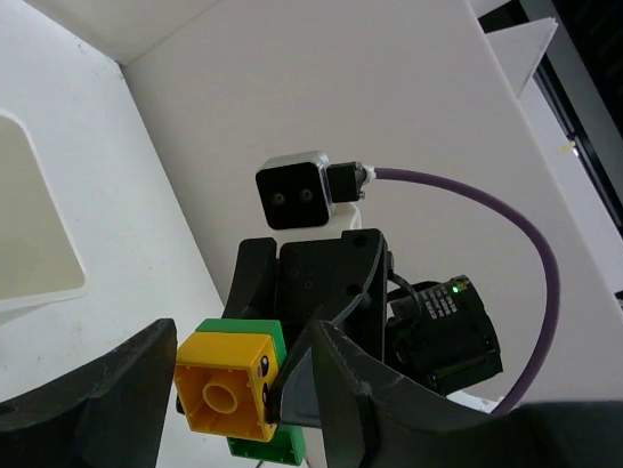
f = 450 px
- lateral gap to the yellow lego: 0.3 inches to the left.
